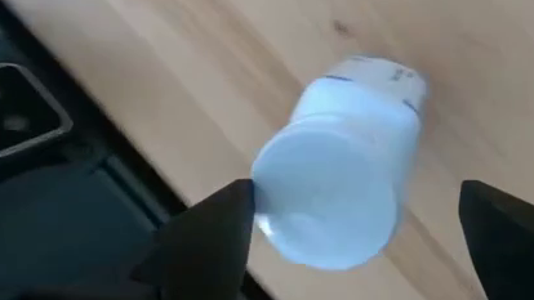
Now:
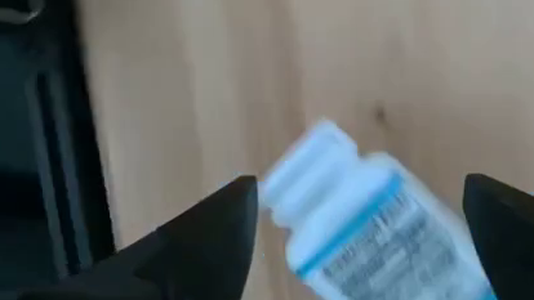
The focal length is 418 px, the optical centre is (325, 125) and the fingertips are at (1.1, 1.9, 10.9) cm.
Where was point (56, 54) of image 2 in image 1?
[103, 144]
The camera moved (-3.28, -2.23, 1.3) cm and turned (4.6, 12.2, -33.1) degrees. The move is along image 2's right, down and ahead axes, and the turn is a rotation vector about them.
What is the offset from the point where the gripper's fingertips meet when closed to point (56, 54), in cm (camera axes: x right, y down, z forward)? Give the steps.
Match in image 1: (103, 144)
Lens distortion: small
Without the rotation = (103, 144) rotated by (-4.6, -12.2, 33.1) degrees = (0, 11)
Parallax in x = 0 − 56 = -56 px
Pixels from centre = 0 − 325 = -325 px
Depth = (focal length × move right − pixels from centre × move ahead) / parallax = (418 × (-3.28) − (-325) × 1.3) / (-56) = (-1371.04 − (-422.5)) / (-56) = -948.54 / (-56) = 16.9 cm
Right of the camera = (x − centre x) × depth / focal length = (56 − 325) × 16.9 / 418 = -10.9 cm
Down from the camera = (y − centre y) × depth / focal length = (54 − 125) × 16.9 / 418 = -2.9 cm
From the fingertips = (right, down, depth) − fingertips = (-10.9, -2.9, 16.9) − (1.1, 1.9, 10.9) = (-12.0, -4.8, 6.0) cm
Between the fingers? no
